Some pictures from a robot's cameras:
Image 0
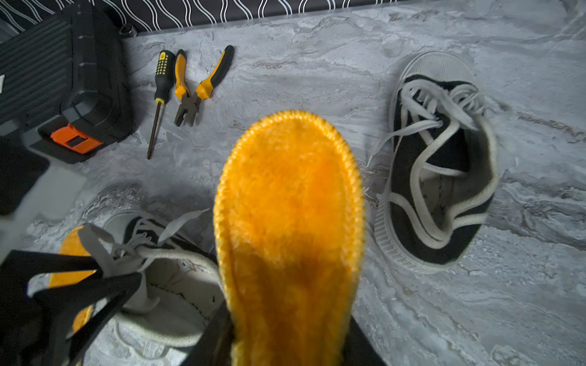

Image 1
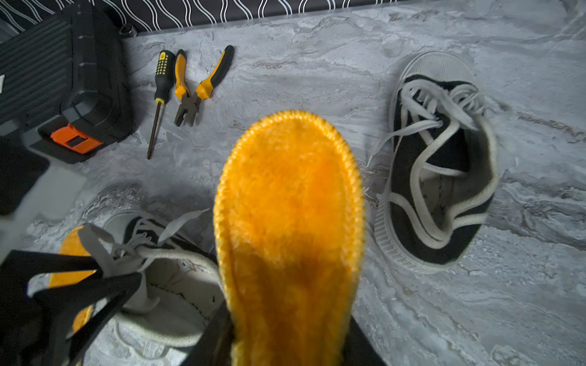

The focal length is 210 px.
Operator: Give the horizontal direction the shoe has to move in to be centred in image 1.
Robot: left
